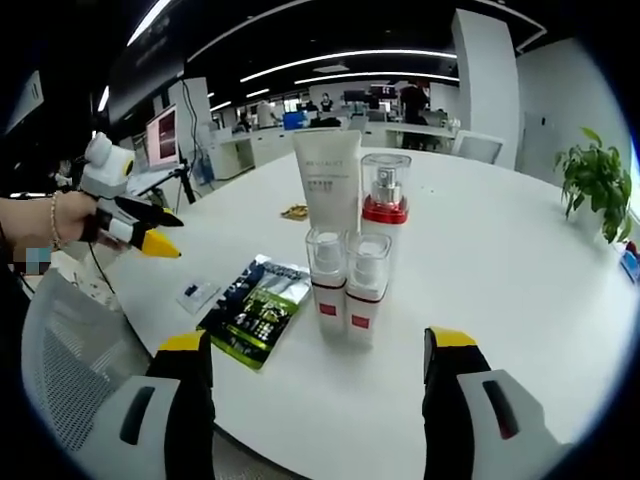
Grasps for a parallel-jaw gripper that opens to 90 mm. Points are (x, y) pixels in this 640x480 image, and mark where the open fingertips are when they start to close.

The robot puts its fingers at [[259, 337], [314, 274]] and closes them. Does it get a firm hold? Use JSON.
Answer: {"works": false, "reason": "finger_hits_object"}

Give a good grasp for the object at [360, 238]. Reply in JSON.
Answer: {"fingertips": [[294, 262], [399, 258]]}

